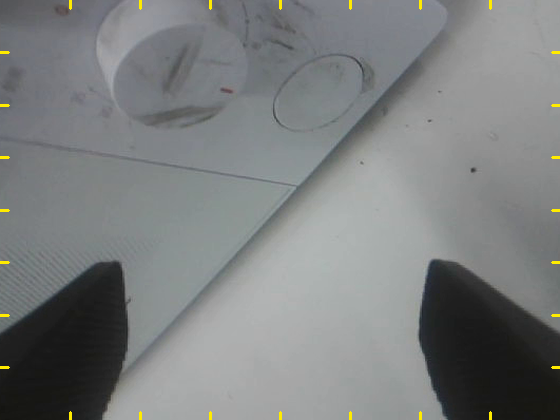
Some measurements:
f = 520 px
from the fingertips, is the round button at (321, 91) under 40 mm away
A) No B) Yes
A
